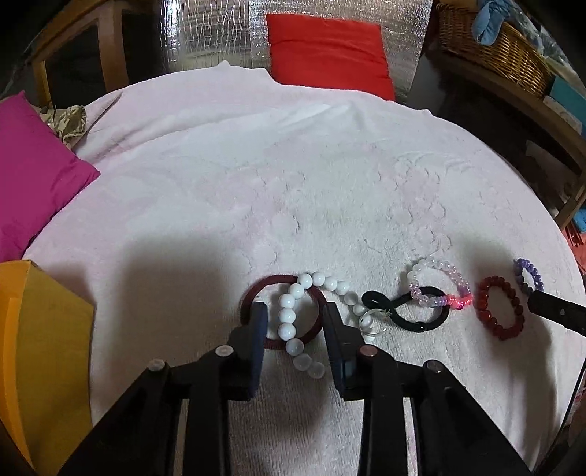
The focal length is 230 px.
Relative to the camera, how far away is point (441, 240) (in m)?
0.17

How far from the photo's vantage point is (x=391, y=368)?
66 mm

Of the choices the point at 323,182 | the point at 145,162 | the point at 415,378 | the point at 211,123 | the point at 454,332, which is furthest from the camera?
the point at 211,123

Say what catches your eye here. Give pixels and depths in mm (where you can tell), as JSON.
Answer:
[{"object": "white bead bracelet", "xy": [289, 321]}, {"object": "pink towel", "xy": [293, 176], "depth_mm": 202}, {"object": "smooth maroon ring", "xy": [254, 291]}]

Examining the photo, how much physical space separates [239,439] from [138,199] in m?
0.22

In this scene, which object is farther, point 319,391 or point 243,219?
point 243,219

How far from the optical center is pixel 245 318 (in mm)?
124

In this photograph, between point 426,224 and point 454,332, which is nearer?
point 454,332

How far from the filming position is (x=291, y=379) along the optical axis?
0.11 meters

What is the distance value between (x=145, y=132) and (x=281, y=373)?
1.328ft

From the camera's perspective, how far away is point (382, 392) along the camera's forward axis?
56 mm

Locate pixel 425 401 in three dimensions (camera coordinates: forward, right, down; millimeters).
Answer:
(53, 44, 50)

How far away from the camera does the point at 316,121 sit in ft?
0.97

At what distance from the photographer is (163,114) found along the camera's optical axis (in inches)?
11.38

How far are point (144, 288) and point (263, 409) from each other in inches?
4.23

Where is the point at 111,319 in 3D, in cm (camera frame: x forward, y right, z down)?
(11.0, -12.2, 4.5)

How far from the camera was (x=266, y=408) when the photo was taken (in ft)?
0.31

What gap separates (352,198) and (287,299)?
0.363 ft
